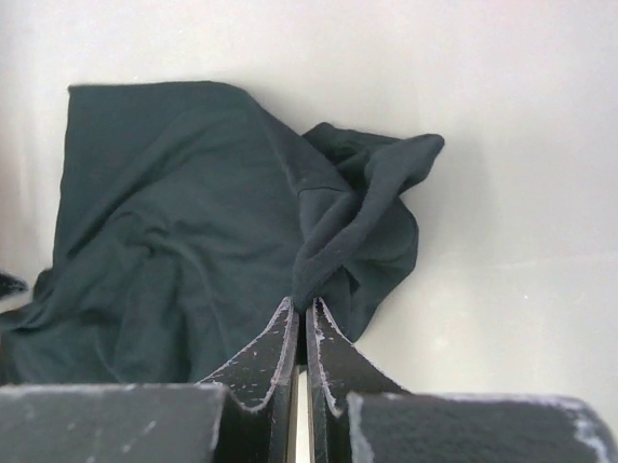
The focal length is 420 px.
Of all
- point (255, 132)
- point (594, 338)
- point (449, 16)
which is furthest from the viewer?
point (255, 132)

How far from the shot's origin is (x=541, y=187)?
321 millimetres

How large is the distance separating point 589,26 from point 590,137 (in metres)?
0.085

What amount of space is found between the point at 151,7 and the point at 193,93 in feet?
0.431

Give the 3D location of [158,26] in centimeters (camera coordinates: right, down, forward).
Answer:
(-17.0, -23.1, 48.3)

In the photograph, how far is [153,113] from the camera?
470mm

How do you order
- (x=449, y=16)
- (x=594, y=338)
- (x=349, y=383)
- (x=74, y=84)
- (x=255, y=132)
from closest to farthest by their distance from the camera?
1. (x=349, y=383)
2. (x=594, y=338)
3. (x=449, y=16)
4. (x=255, y=132)
5. (x=74, y=84)

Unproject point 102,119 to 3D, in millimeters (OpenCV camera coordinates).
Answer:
(-242, -132, 500)

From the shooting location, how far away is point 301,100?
1.329ft

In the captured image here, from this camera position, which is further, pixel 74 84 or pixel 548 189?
pixel 74 84

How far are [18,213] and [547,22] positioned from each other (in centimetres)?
61.8

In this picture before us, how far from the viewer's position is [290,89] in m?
0.411

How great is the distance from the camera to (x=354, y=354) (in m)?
0.092

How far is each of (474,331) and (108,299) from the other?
14.58 inches

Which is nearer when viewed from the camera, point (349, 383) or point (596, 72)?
point (349, 383)

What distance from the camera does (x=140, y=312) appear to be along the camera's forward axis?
0.419 metres

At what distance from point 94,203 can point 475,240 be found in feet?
1.339

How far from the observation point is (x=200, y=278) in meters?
0.430

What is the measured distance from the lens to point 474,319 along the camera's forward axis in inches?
13.03

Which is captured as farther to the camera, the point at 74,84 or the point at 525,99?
the point at 74,84

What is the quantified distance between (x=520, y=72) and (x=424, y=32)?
3.47 inches

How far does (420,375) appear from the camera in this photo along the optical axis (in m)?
0.343

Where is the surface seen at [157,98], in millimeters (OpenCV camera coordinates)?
(-167, -146, 470)
